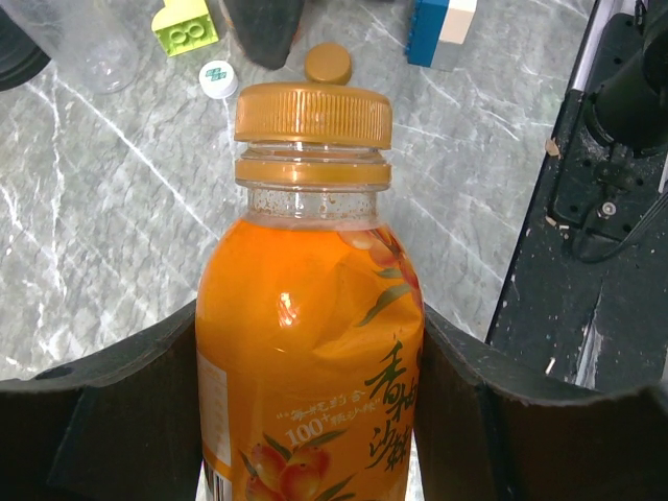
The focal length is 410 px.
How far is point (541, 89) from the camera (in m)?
0.340
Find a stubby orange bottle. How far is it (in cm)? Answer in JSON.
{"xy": [314, 303], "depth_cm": 8.7}
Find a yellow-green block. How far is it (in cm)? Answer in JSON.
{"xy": [186, 25], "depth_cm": 34.0}
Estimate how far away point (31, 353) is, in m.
0.296
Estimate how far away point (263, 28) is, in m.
0.142
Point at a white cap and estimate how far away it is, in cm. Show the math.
Pixel: (217, 78)
Endpoints: (211, 62), (225, 98)
Span in the image = sqrt((225 - 211)^2 + (98 - 62)^2) = 39 px
True span: about 3.2 cm
Distance from the camera = focal length * true span / span in the image = 410 * 3.2 / 39 = 33.6 cm
